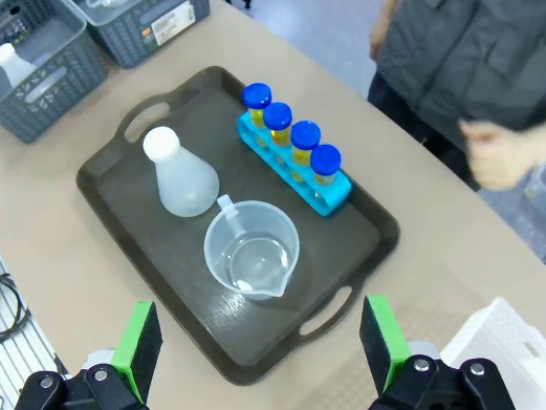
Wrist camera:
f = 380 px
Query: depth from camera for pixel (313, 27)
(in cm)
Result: 181.0 centimetres.
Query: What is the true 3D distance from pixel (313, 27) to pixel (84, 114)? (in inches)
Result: 60.4 inches.
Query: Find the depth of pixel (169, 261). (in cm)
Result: 49.0 centimetres.
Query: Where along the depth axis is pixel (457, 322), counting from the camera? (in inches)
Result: 17.6 inches.
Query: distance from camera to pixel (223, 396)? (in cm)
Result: 43.2 centimetres.
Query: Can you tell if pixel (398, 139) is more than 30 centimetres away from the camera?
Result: Yep.
